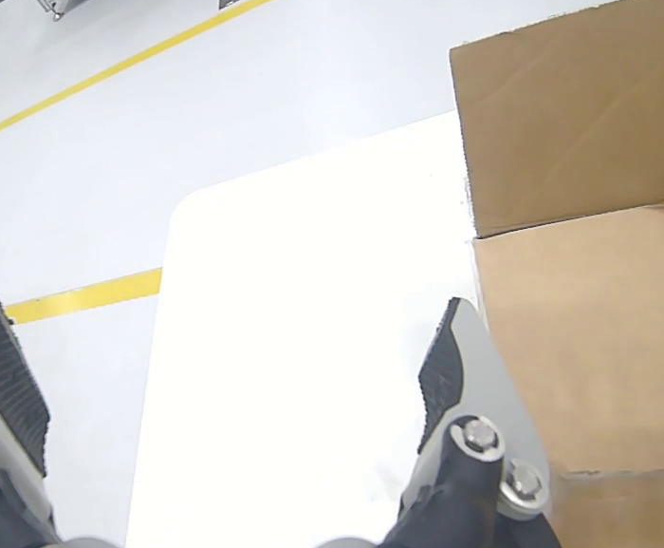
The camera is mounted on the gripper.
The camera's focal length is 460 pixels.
What's the 3D distance pixel (x=434, y=97) to pixel (x=384, y=451)?
1: 245.1 centimeters 2: 126.9 centimeters
=> 2
Give me the depth of pixel (x=252, y=203).
1: 132.0 centimeters 2: 584.8 centimeters 3: 62.7 centimeters 4: 277.8 centimeters
=> 3
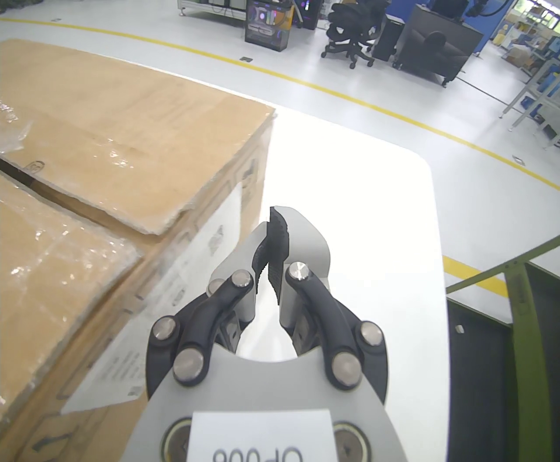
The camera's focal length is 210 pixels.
What's the 3D distance pixel (x=271, y=187) to pixel (x=485, y=199)?
1: 182.3 centimeters 2: 831.1 centimeters 3: 85.4 centimeters 4: 389.3 centimeters
=> 1
Give me the depth of pixel (x=296, y=25).
1: 204.1 centimeters 2: 288.3 centimeters
=> 2
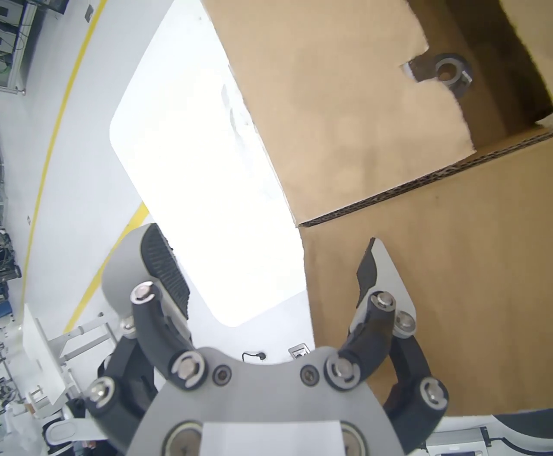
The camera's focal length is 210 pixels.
What's the 3D distance pixel (x=220, y=36) to pixel (x=385, y=68)?
1: 26.3 centimeters 2: 14.1 centimeters
=> 2
Give me the depth of pixel (x=145, y=89).
1: 10.4 centimeters 2: 5.1 centimeters 3: 21.2 centimeters 4: 43.2 centimeters
=> 4
